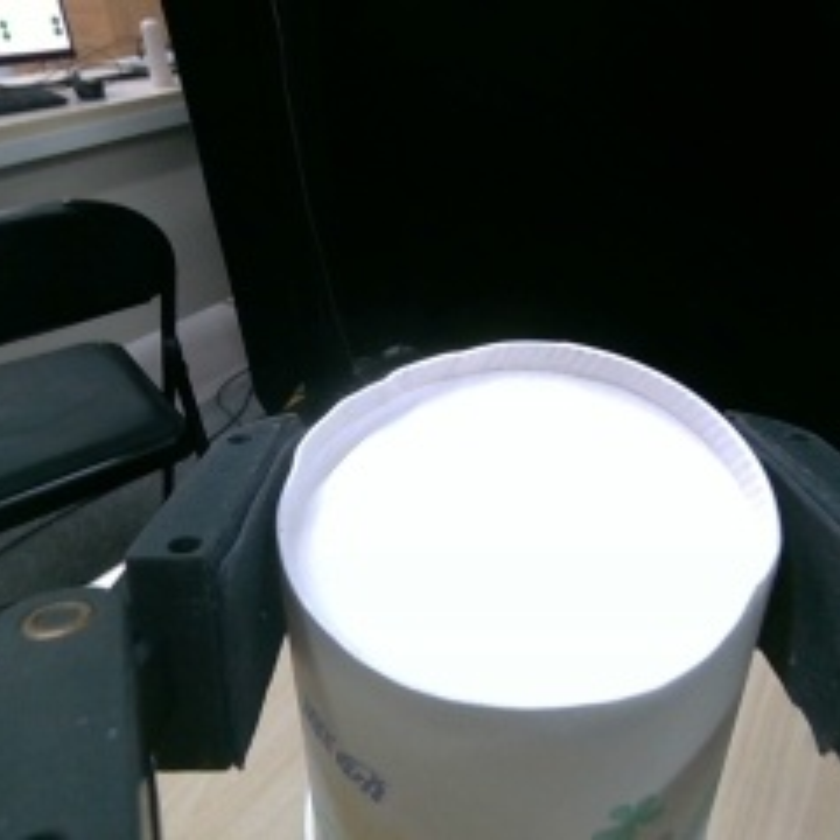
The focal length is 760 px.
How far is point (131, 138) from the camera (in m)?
1.565
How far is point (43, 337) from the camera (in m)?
1.586
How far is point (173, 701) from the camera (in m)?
0.074
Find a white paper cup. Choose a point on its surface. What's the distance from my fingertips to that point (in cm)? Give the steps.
Where the fingertips would meet: at (502, 470), depth ~ 11.4 cm
White paper cup: at (526, 512), depth ~ 8.6 cm
Forward = object depth - fingertip depth = 8.6 - 11.4 = -2.8 cm
Right of the fingertips ~ 0.0 cm
Down from the fingertips ~ 0.3 cm
Distance = sqrt(forward**2 + right**2 + down**2) = sqrt((-2.8)**2 + 0.0**2 + 0.3**2) = 2.8 cm
